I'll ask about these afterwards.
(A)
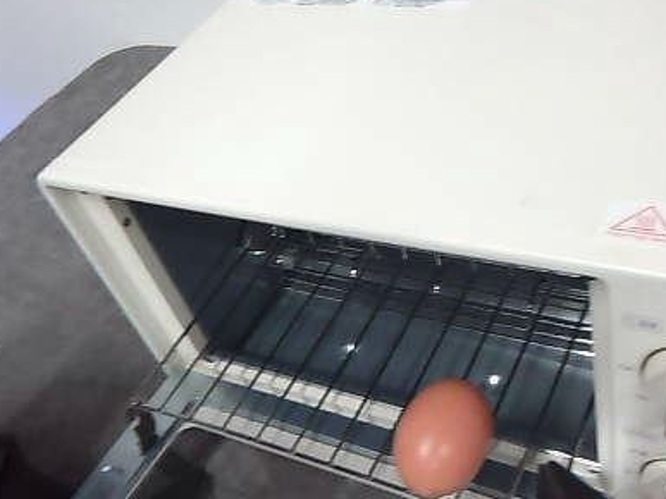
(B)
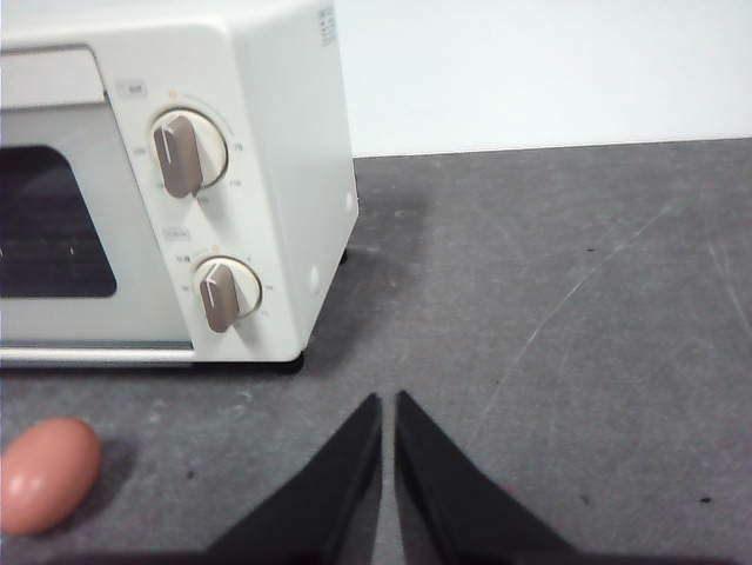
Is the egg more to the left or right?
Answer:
Left.
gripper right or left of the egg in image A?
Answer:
Left.
